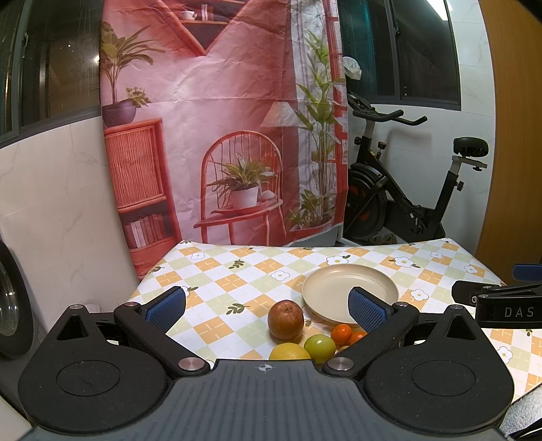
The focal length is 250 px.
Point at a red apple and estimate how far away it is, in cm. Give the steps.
Position in the image: (285, 320)
Endpoints: (267, 322), (304, 320)
Size in pixels = √((304 − 267)² + (322 − 320)²) = 37 px
Real size ≈ 6.0 cm
Distance from the camera = focal length × real size ÷ size in pixels = 250 × 6.0 ÷ 37 = 40.5 cm
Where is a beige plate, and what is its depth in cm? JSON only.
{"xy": [339, 288], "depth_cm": 50.5}
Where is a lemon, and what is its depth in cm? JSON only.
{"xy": [289, 352], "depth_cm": 31.2}
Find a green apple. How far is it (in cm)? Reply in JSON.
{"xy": [319, 347], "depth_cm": 33.2}
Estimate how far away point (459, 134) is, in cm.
108.8
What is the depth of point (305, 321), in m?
0.436
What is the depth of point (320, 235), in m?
1.508
